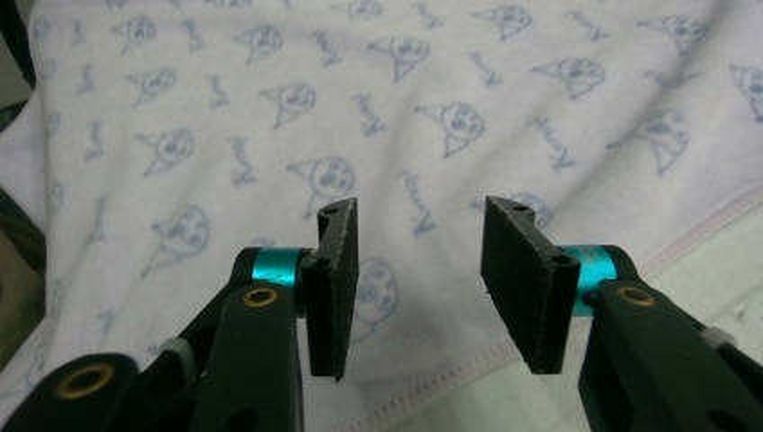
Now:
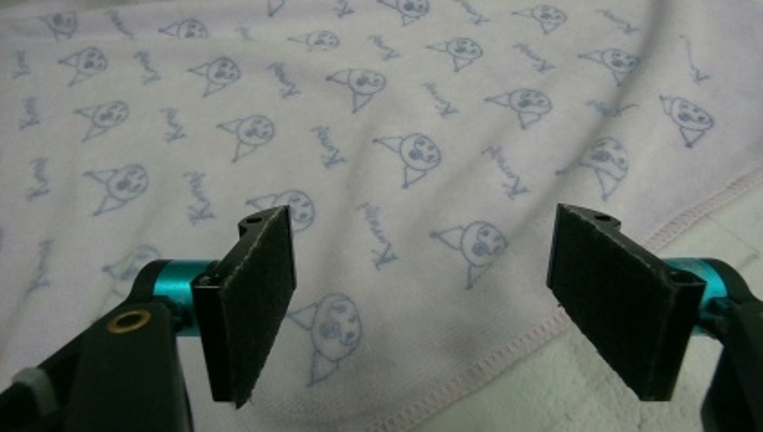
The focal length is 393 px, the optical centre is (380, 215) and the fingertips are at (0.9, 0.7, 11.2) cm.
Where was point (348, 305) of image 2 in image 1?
[385, 270]
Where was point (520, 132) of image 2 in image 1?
[570, 103]
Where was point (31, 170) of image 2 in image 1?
[88, 132]
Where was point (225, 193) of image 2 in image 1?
[267, 158]
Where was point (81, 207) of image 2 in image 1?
[133, 169]
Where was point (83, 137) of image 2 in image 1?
[134, 102]
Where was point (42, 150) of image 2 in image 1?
[97, 114]
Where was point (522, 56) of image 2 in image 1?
[575, 24]
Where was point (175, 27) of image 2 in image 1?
out of view
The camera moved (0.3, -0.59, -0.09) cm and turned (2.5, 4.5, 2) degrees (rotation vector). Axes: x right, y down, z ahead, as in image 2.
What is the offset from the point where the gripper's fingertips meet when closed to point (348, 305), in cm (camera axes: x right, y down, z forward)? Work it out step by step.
Match in image 1: (385, 270)
Lens distortion: small
With the camera's turn undone = (385, 270) rotated by (-2.5, -4.5, -2) degrees = (356, 288)
Parallax in y = 288 - 305 = -17 px
Pixels from centre = 288 - 215 = 73 px
Depth = (focal length * move down - pixels from centre * move ahead) / parallax = (393 * (-0.59) - 73 * (-0.09)) / (-17) = (-231.87 - (-6.57)) / (-17) = -225.3 / (-17) = 13.3 cm
Right of the camera = (x - centre x) * depth / focal length = (348 - 380) * 13.3 / 393 = -1.1 cm
Down from the camera = (y - centre y) * depth / focal length = (305 - 215) * 13.3 / 393 = 3.0 cm
From the fingertips = (right, down, depth) - fingertips = (-1.1, 3.0, 13.3) - (0.9, 0.7, 11.2) = (-2.0, 2.3, 2.1) cm
Between the fingers? no
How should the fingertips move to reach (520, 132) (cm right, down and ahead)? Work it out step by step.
Match in image 1: (570, 103)
Lens distortion: small
With the camera's turn undone = (570, 103) rotated by (-2.5, -4.5, -2) degrees = (528, 119)
Parallax in y = 119 - 132 = -13 px
Pixels from centre = 119 - 215 = -96 px
Depth = (focal length * move down - pixels from centre * move ahead) / parallax = (393 * (-0.59) - (-96) * (-0.09)) / (-13) = (-231.87 - 8.64) / (-13) = -240.51 / (-13) = 18.5 cm
Right of the camera = (x - centre x) * depth / focal length = (520 - 380) * 18.5 / 393 = 6.6 cm
Down from the camera = (y - centre y) * depth / focal length = (132 - 215) * 18.5 / 393 = -3.9 cm
From the fingertips = (right, down, depth) - fingertips = (6.6, -3.9, 18.5) - (0.9, 0.7, 11.2) = (5.7, -4.6, 7.3) cm
Between the fingers? no
